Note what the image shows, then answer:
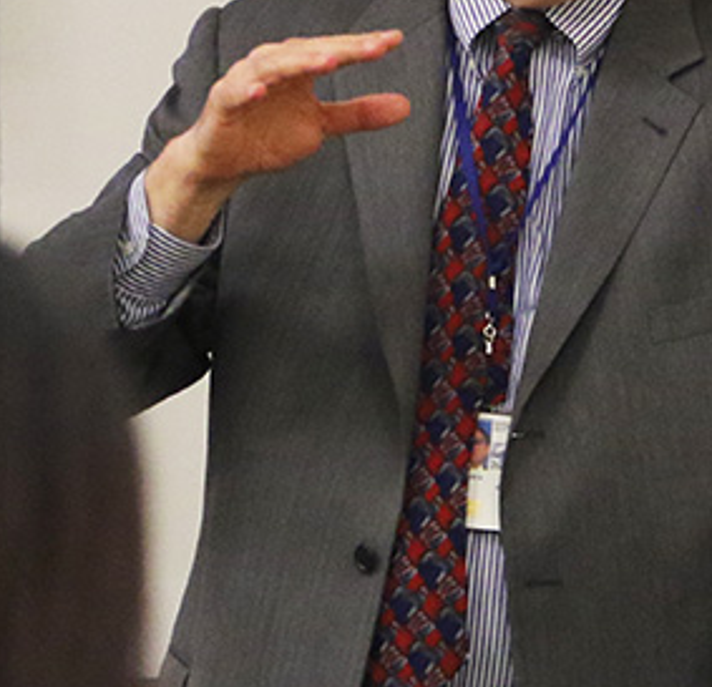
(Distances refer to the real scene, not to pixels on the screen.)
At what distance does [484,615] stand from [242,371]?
43 cm

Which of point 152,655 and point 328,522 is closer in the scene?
point 152,655

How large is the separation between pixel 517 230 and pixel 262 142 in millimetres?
419

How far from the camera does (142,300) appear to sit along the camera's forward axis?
4.51m

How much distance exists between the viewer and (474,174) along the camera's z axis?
464cm

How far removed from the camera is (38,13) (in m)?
7.32

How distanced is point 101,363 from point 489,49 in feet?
9.15

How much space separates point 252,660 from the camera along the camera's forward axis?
4595 mm

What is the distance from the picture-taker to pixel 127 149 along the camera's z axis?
7.30 metres

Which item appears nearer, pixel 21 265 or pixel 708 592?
pixel 21 265

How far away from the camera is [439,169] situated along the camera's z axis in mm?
4664

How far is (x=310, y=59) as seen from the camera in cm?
409

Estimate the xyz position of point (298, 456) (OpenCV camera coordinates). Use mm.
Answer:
(-54, 106, 4610)

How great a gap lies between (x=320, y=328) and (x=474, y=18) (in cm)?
36

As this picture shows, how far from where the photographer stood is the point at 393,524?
4443 millimetres

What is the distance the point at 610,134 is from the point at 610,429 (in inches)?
12.3

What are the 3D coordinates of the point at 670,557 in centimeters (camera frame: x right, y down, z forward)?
(29, 19, 447)

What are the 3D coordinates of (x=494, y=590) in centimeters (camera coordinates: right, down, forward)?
(12, 22, 443)

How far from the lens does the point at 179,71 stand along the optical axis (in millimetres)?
4985

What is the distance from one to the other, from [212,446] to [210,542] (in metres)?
0.10
